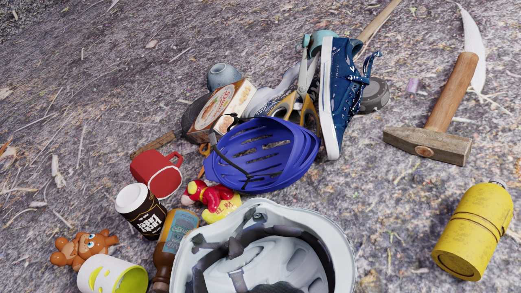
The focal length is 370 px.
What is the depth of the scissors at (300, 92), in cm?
83.4
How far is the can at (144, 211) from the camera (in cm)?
76.5
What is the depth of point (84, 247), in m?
0.771
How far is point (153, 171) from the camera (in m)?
0.840
